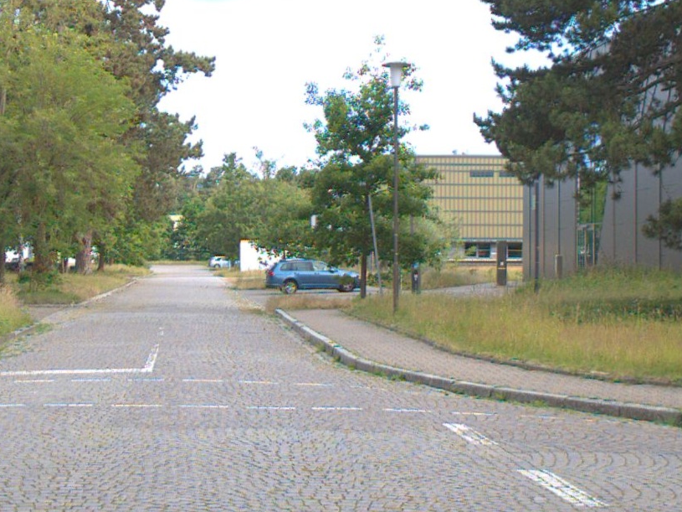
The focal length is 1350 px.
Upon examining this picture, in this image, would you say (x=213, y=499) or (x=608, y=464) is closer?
(x=213, y=499)

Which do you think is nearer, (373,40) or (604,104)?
(604,104)

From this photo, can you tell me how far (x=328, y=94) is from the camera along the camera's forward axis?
135 ft

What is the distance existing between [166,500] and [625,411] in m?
8.36

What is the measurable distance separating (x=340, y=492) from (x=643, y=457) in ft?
9.84

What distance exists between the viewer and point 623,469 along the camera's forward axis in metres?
10.0

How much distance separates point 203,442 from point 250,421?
159 cm

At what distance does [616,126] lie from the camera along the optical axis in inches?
1127

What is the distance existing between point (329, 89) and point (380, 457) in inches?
1305

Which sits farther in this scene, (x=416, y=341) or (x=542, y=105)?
(x=542, y=105)

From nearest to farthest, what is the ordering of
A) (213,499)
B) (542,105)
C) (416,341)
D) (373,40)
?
(213,499) < (416,341) < (542,105) < (373,40)

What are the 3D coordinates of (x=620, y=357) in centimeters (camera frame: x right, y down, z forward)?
(375, 130, 1884)

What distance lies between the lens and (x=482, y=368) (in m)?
18.9

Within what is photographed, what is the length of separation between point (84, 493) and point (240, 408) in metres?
5.15

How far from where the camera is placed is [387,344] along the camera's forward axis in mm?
22670

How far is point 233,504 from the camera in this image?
8252 mm

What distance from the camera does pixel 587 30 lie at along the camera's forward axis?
95.6ft

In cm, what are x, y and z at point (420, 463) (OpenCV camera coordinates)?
(58, 146, 1014)

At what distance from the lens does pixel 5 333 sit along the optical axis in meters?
26.5

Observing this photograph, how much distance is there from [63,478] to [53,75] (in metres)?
35.2

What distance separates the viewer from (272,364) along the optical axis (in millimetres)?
19651

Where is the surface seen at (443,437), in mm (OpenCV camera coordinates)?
(870, 1474, 11755)

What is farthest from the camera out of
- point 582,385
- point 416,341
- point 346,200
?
point 346,200
